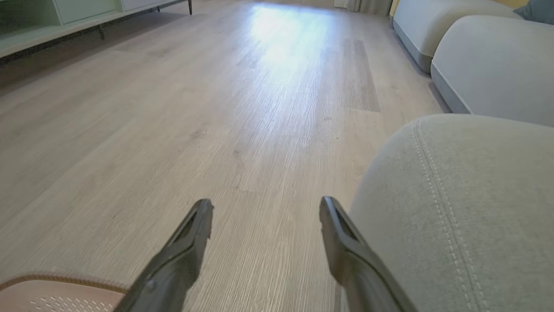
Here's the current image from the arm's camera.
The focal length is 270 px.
Operator: Need depth of the spot at pixel (x=513, y=239) from the camera. I need it in cm. Return JSON.
Robot: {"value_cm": 19.5}
Operator: Distance of the spot at pixel (x=410, y=289) from camera < 12 centimeters? Return JSON.
Robot: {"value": false}
Operator: How far is the spot at pixel (x=410, y=289) to the spot at pixel (x=372, y=73), in cm? Return JSON.
Robot: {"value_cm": 144.4}
Operator: Which sits further from the lens, the spot at pixel (x=372, y=73) or the spot at pixel (x=345, y=101)? Return JSON.
Robot: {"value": "spot at pixel (x=372, y=73)"}
Operator: Please give distance of the spot at pixel (x=345, y=101) from the spot at pixel (x=364, y=95). I need it in cm. Return JSON.
Robot: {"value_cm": 13.0}
Operator: How far are the spot at pixel (x=35, y=13) and the spot at pixel (x=374, y=200) from each other, in cm? Return JSON.
Robot: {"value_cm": 158.5}
Operator: For the spot at pixel (x=364, y=95) and the spot at pixel (x=374, y=200), whose distance to the camera is larger? Return JSON.
Robot: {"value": "spot at pixel (x=364, y=95)"}
